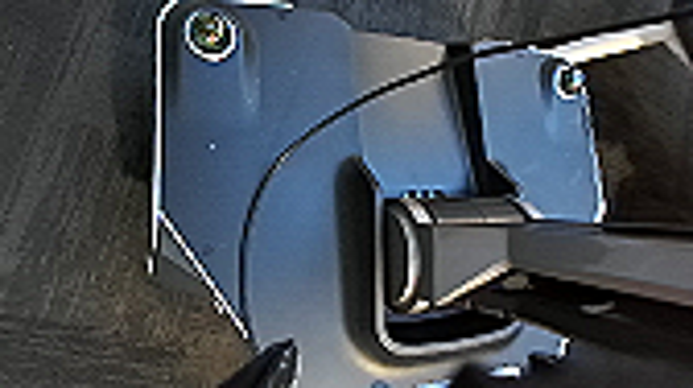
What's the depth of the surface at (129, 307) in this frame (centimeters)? I'd say 67.6 cm.
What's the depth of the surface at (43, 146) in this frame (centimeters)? I'd say 62.9 cm.
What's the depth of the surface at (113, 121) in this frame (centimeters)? I'd say 66.0 cm.
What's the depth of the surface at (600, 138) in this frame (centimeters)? I'd say 112.8 cm.
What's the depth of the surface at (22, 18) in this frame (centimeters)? I'd say 61.6 cm.
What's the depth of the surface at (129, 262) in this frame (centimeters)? I'd say 67.4 cm.
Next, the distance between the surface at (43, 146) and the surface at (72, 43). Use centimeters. roughly 18.6 cm
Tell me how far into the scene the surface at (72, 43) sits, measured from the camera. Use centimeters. Close to 63.8 cm.
